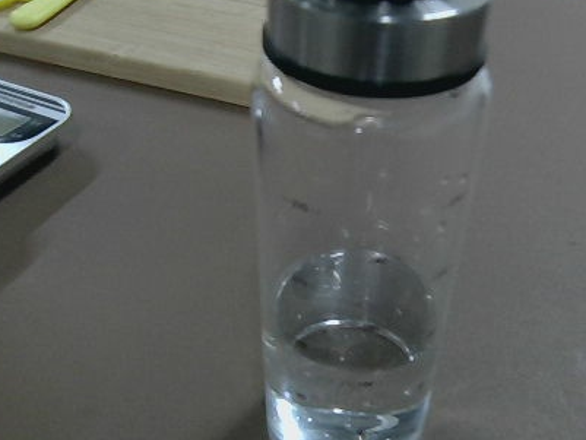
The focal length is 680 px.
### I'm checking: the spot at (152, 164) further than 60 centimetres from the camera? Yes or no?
no

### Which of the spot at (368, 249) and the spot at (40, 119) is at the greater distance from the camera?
The farther one is the spot at (40, 119).

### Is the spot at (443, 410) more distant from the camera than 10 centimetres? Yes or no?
yes

